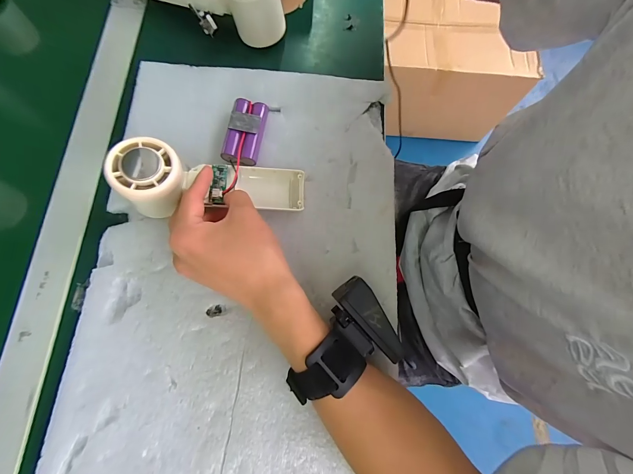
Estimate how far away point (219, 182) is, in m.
0.27
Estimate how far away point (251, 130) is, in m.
0.29
